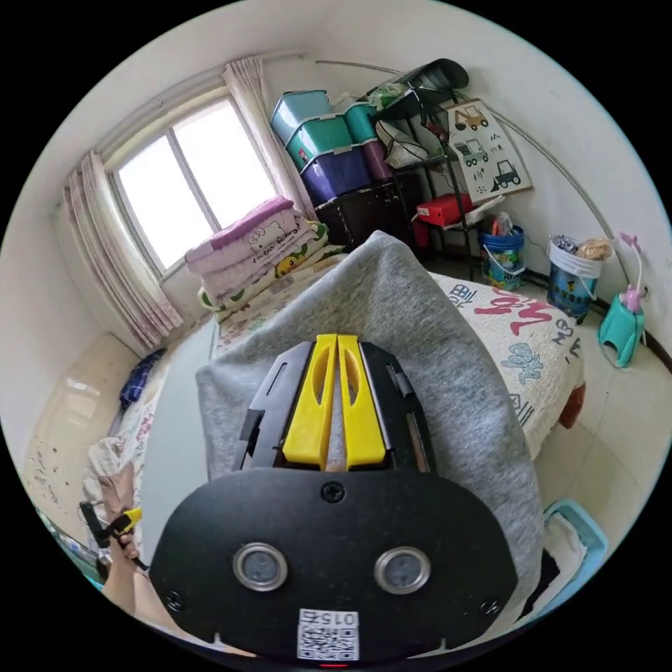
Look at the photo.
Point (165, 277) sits 1.50 m from the camera.
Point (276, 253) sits 1.22 m from the camera.
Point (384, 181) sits 1.35 m from the camera.
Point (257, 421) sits 0.07 m from the camera.
